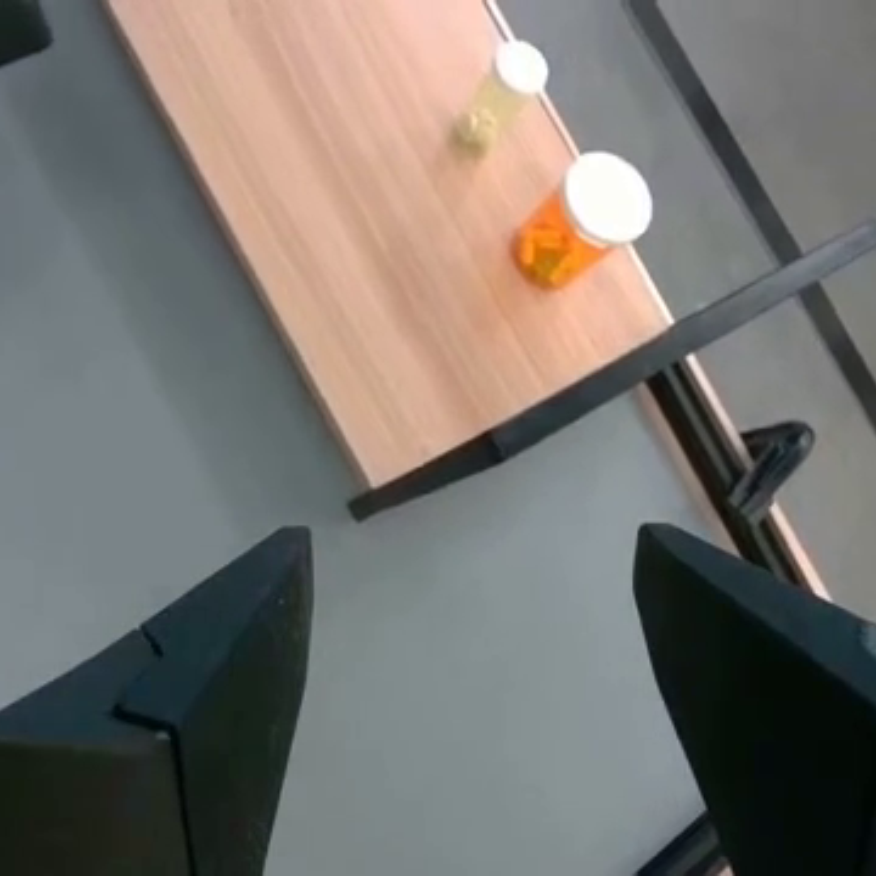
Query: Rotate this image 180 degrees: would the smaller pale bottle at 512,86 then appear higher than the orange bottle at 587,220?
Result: No.
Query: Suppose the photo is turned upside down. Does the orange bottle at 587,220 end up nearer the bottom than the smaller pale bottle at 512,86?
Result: No.
